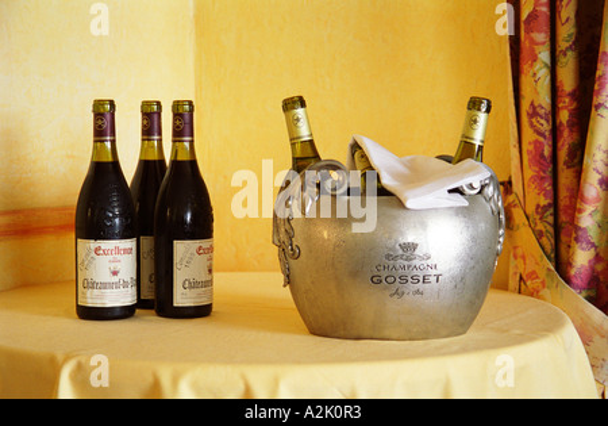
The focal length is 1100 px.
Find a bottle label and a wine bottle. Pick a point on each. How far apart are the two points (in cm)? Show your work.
Bottle label: pixel (106, 272), depth: about 153.0 cm
Wine bottle: pixel (104, 227), depth: about 156.2 cm
Gap in the image plane: about 6.2 cm
Depth gap = 156.2 - 153.0 = 3.2 cm
Straight-line distance = sqrt(gap in the image plane^2 + depth gap^2) = sqrt(6.2^2 + 3.2^2) = 7.0 cm
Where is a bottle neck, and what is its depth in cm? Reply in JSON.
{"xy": [300, 139], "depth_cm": 146.0}
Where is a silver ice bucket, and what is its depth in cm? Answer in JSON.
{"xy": [387, 263], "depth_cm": 137.2}
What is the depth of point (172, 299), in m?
1.57
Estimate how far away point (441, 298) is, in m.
1.39
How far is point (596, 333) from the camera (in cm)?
177.2
